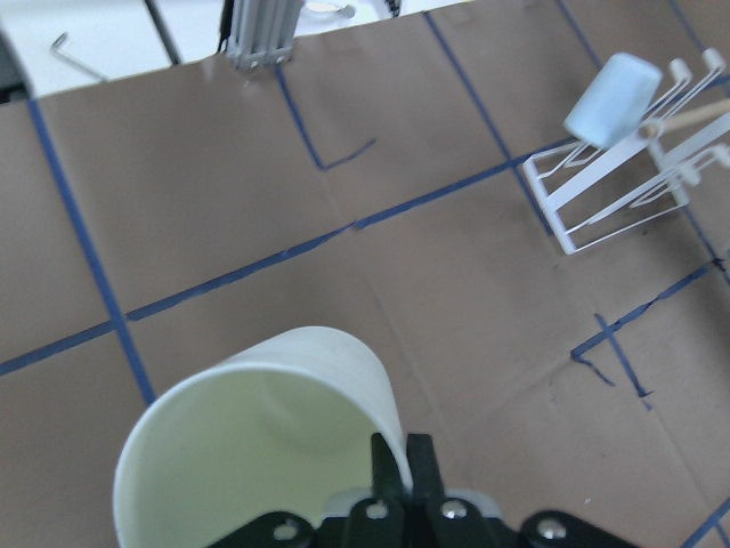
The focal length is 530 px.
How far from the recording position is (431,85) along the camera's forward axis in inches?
26.75

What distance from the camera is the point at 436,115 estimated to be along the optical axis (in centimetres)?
66.6

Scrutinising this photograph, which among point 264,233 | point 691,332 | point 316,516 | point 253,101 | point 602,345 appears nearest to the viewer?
point 316,516

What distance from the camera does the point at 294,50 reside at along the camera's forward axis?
0.63 meters

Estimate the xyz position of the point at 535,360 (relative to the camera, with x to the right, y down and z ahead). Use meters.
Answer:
(0.190, 0.095, 0.599)

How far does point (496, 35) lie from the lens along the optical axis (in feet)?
2.44

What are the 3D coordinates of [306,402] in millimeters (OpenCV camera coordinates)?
(-24, 49, 207)

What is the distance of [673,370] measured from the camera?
656 mm

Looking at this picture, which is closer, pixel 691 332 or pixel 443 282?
pixel 443 282

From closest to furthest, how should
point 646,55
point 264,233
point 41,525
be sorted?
point 41,525 → point 264,233 → point 646,55

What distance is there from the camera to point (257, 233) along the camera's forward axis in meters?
0.55

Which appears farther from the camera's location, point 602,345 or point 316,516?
point 602,345

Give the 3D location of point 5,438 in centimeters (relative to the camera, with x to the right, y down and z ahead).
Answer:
(-29.2, 13.1, 42.3)

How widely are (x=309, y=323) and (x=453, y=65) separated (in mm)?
406

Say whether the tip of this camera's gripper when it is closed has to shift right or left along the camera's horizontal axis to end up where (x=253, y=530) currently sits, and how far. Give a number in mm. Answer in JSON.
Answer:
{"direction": "left", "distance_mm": 35}

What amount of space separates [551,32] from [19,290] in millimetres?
757

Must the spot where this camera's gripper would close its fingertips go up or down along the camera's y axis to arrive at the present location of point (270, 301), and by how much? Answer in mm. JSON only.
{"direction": "up", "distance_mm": 32}

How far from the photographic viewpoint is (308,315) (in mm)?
533

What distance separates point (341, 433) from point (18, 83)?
57.6 cm

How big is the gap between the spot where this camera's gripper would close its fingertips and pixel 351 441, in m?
0.05

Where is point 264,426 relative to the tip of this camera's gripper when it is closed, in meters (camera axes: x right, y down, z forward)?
(-0.053, 0.001, 0.045)

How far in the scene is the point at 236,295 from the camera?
0.52 m

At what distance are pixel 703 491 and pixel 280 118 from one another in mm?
650

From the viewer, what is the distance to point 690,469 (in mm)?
617

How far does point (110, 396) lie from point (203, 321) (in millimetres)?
101

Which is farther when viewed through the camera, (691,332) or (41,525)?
(691,332)

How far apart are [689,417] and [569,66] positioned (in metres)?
0.50
